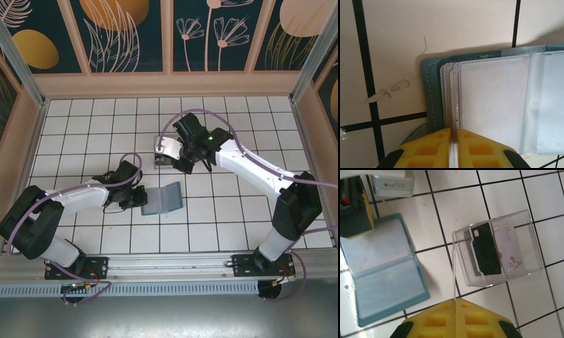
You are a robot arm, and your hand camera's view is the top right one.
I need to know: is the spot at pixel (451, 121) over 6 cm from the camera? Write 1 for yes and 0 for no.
1
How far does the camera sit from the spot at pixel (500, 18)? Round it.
The estimated depth of the spot at pixel (500, 18) from the camera is 10 cm.
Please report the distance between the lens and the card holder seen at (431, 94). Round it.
Seen from the camera, the card holder seen at (431, 94) lies at a depth of 9 cm.
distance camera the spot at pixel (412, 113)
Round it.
The spot at pixel (412, 113) has a depth from the camera of 9 cm.
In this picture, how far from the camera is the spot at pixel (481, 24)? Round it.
The estimated depth of the spot at pixel (481, 24) from the camera is 9 cm.
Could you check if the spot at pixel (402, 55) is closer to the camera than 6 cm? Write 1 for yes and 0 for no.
0
